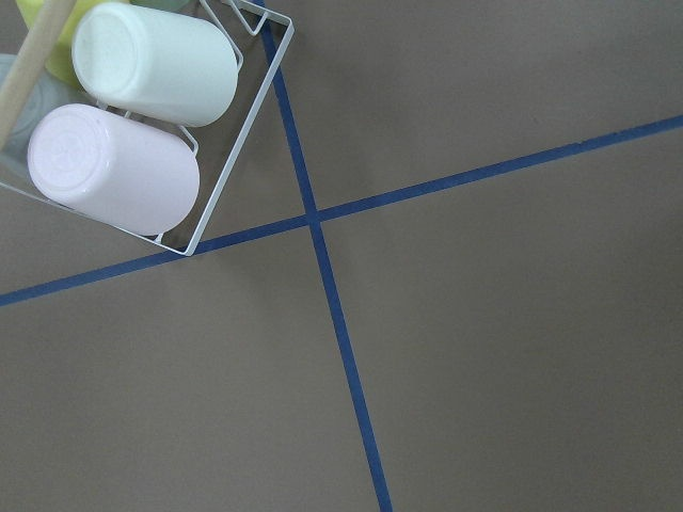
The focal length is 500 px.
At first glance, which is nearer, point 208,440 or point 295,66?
point 208,440

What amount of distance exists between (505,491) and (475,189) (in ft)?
0.808

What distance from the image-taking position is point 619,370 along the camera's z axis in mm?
399

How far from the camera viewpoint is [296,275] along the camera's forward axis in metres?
0.423

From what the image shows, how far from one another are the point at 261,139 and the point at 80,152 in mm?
186

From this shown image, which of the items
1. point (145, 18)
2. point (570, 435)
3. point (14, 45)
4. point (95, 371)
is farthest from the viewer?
point (14, 45)

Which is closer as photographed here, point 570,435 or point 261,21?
point 570,435

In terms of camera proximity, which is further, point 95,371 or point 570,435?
point 95,371

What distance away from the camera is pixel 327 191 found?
1.406 ft

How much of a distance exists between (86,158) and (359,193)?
0.717ft

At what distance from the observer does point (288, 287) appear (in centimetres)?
42.2

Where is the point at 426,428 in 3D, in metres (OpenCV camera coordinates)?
(0.069, 0.138, 0.404)

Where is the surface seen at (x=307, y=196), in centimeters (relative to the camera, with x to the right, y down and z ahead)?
(-3.0, -5.4, 42.9)

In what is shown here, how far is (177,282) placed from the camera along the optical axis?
1.406 ft

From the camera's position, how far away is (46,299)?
43.4cm

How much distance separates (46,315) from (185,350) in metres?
0.129

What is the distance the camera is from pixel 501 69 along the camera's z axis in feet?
1.409

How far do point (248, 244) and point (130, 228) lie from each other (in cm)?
11.4

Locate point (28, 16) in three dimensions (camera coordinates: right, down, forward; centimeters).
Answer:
(-19.2, -14.8, 30.1)

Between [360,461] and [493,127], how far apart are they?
0.988 ft

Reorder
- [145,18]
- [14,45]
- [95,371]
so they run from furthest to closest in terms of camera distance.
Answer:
[14,45]
[95,371]
[145,18]

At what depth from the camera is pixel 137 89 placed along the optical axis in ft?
0.940

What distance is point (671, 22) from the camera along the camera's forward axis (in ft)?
1.392
